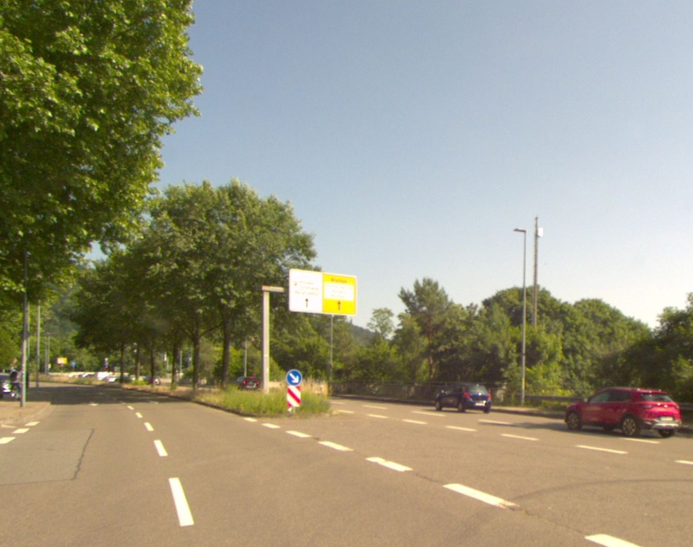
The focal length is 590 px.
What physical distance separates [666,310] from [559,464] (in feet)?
61.8

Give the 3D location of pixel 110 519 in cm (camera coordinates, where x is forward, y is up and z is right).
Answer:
(696, -283, -264)

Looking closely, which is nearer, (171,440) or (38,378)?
(171,440)

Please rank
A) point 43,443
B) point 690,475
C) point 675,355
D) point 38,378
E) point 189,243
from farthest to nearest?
point 38,378 → point 189,243 → point 675,355 → point 43,443 → point 690,475

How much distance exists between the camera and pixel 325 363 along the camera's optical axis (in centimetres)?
6747

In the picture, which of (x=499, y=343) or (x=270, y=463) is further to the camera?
(x=499, y=343)

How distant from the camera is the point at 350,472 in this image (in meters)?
9.76

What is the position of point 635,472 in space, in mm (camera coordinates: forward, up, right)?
(9417, -3485, 5170)

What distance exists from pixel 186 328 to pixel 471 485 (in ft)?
124

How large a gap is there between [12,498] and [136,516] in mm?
2367

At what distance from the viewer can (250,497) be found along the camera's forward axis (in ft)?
25.7

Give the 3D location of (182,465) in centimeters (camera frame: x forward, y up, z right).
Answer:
(1099, -350, -290)

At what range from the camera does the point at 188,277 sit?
35760 mm

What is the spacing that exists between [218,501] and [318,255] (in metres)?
28.2

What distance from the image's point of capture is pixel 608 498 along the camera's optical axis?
279 inches

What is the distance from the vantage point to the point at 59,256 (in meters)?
27.1

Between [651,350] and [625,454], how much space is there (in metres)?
14.3

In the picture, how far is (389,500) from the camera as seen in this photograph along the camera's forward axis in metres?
7.35

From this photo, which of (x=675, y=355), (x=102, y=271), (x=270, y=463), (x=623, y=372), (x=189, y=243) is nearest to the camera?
(x=270, y=463)

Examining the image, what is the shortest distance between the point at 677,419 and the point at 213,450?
470 inches

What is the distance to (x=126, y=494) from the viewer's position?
8.40 meters

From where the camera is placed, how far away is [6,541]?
6221 mm

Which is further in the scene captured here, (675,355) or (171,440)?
(675,355)
